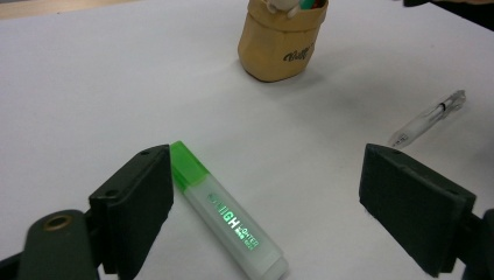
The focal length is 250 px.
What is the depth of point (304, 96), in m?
0.27
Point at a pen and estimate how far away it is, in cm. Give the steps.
Position in the image: (427, 117)
Opposite edges: (421, 112), (432, 127)
Apparent size = sqrt((432 - 421)^2 + (127 - 112)^2) = 19 px
True size: about 1.9 cm
Distance from the camera = focal length * true size / apparent size = 250 * 1.9 / 19 = 25.0 cm
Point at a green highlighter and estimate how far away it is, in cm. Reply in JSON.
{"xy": [226, 217], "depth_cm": 16.5}
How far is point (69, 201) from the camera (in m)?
0.17
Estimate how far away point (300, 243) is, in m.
0.17
